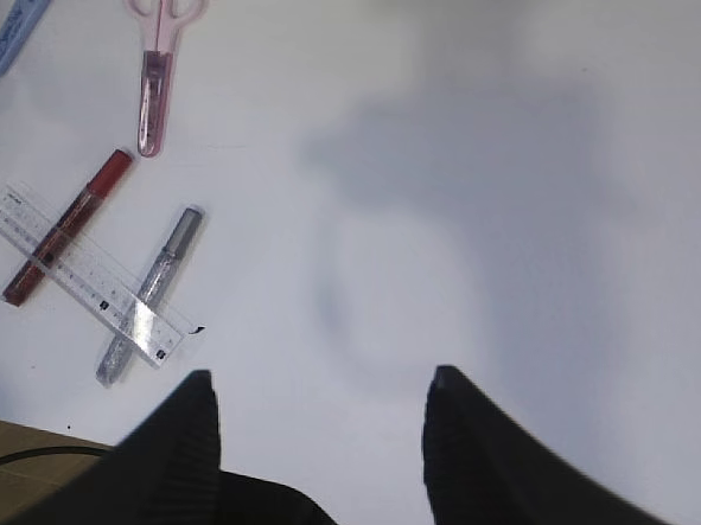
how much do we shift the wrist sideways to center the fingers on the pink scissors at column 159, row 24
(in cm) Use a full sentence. Centering the tool tip on the pink scissors at column 159, row 24 calls for a sideways translation of 9.8 centimetres left.
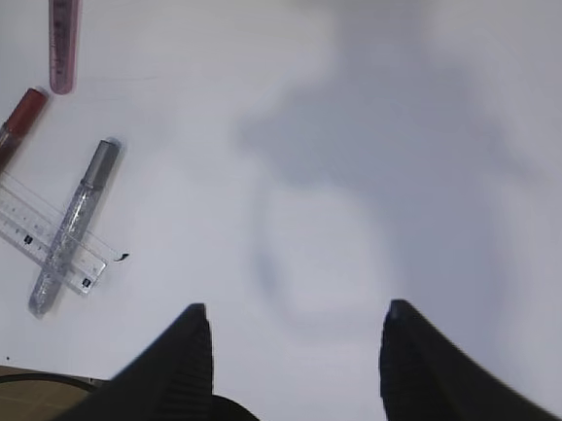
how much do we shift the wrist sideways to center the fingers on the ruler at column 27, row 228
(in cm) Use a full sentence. Centering the tool tip on the ruler at column 27, row 228 calls for a sideways translation of 17.8 centimetres left.
